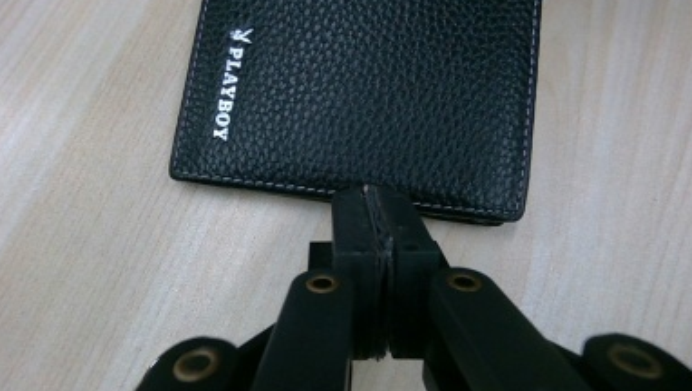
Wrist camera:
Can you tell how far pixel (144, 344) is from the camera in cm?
10.8 centimetres.
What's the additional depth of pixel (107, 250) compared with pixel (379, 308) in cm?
3.8 centimetres.
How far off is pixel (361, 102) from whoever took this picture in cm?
10.9 centimetres.
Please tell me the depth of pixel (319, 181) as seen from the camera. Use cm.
10.9 centimetres.
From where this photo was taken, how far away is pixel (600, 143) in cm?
12.5 centimetres.
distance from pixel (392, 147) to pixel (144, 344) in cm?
8.7 centimetres.
